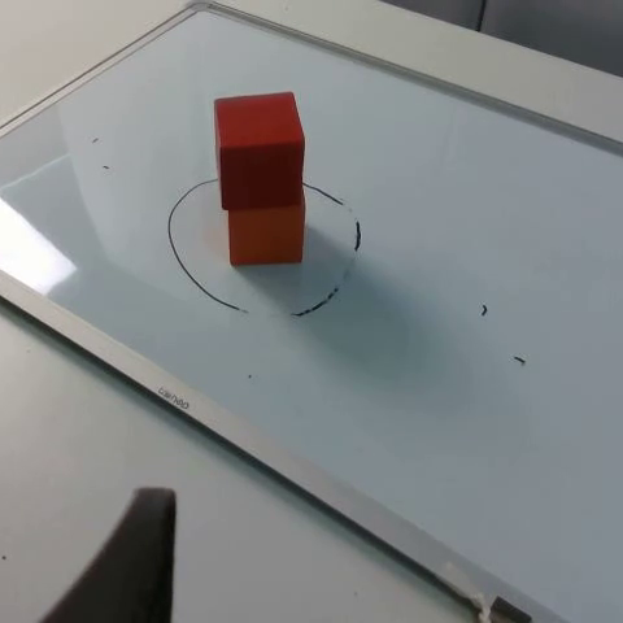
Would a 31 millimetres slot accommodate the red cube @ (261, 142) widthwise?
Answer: no
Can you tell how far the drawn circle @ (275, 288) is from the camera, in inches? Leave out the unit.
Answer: 20
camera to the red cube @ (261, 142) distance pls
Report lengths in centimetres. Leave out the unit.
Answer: 46
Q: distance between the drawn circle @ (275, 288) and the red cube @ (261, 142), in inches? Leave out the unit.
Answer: 4
